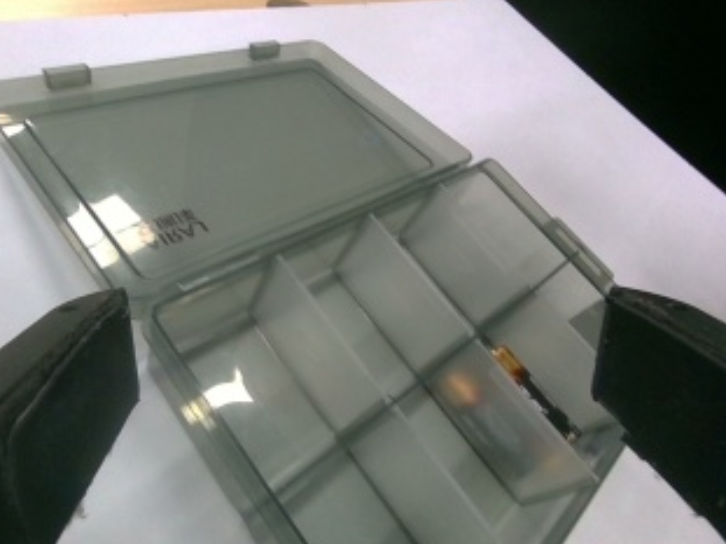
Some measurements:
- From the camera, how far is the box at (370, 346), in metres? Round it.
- approximately 0.22 metres
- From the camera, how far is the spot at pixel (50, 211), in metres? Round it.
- approximately 0.19 metres
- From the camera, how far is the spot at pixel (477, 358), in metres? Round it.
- approximately 0.19 metres
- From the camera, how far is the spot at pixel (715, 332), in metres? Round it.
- approximately 0.08 metres
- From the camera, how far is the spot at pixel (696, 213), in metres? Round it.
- approximately 0.43 metres
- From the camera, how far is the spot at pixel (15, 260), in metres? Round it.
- approximately 0.18 metres
